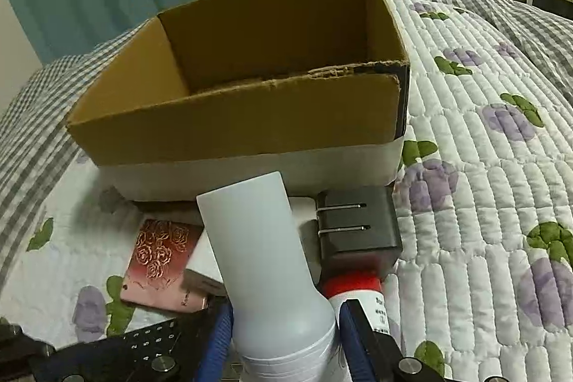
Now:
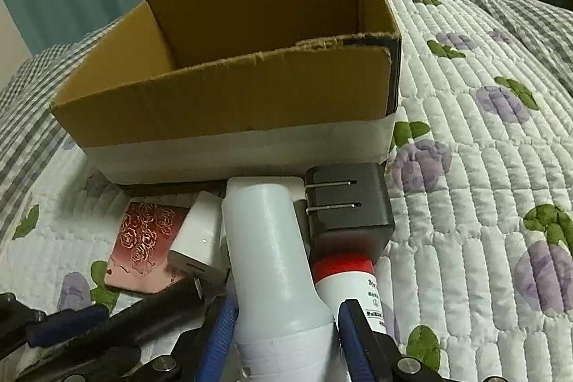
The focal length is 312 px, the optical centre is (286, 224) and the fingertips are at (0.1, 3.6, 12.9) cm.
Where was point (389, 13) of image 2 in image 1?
[396, 31]
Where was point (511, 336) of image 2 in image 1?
[513, 351]
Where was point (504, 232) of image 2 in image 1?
[508, 250]
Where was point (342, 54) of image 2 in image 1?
[353, 82]
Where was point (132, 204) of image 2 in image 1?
[147, 221]
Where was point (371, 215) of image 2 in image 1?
[379, 237]
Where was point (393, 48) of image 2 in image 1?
[402, 75]
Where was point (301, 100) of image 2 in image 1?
[312, 125]
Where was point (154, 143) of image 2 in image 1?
[168, 164]
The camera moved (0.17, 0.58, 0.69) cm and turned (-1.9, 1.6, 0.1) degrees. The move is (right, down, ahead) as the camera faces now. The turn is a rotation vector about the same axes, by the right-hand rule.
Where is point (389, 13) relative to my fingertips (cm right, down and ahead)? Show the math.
Match in image 1: (396, 31)
Lens distortion: too large to triangulate
Estimated depth ≈ 12.8 cm
Right of the camera ≈ 5.4 cm
Down from the camera ≈ -11.0 cm
From the fingertips = (right, down, depth) - fingertips = (5.4, -11.0, 12.8) - (0.1, 3.6, 12.9) = (5.3, -14.6, -0.1) cm
Is that point where the fingertips would close? no
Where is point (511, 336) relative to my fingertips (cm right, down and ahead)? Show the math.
Match in image 1: (513, 351)
Lens distortion: too large to triangulate
Estimated depth ≈ 12.7 cm
Right of the camera ≈ 12.1 cm
Down from the camera ≈ 6.0 cm
From the fingertips = (right, down, depth) - fingertips = (12.1, 6.0, 12.7) - (0.1, 3.6, 12.9) = (12.0, 2.4, -0.2) cm
Is that point where the fingertips would close? no
